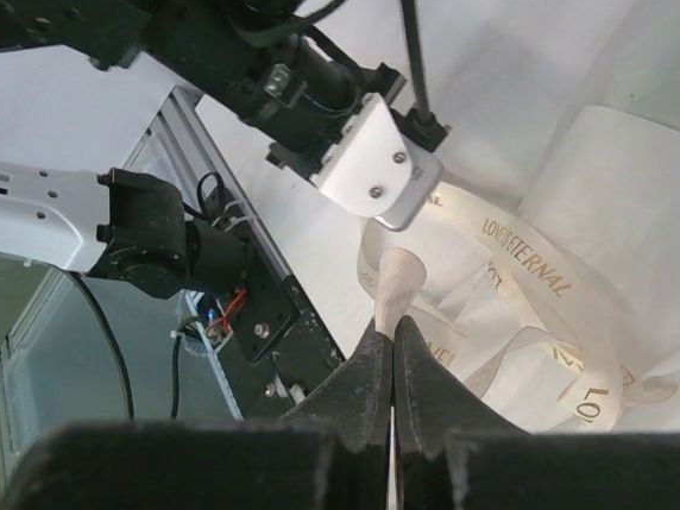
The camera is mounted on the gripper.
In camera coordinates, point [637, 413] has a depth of 27 centimeters.
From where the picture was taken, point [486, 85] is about 38 centimeters away.
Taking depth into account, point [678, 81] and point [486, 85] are 17 centimeters apart.
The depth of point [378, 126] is 23 centimeters.
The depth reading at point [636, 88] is 24 centimeters.
